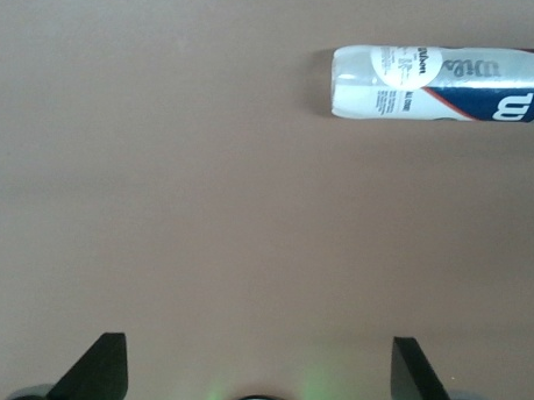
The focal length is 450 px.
### From fingertips to the Wilson ball can near (442, 86), what's the distance?
355mm

